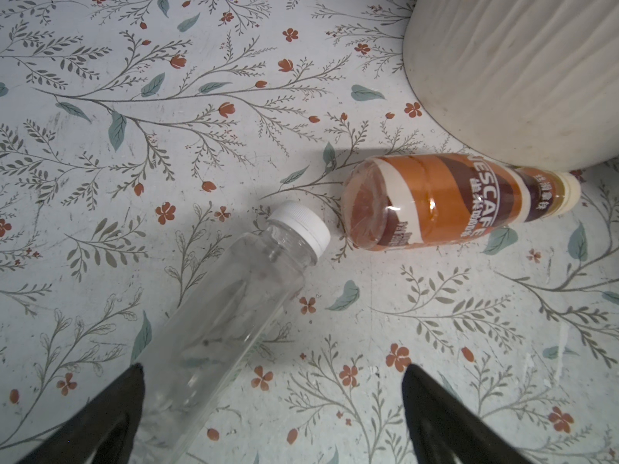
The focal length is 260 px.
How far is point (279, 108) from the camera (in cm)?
23.9
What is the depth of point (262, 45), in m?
0.263
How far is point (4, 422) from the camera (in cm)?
16.4
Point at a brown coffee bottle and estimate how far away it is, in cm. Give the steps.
Position in the image: (443, 201)
Endpoints: (457, 153), (464, 241)
Size in the image = √((464 - 457)² + (241 - 153)²) = 88 px
Real size ≈ 5.1 cm
Depth = focal length × real size / size in the image = 260 × 5.1 / 88 = 15.1 cm
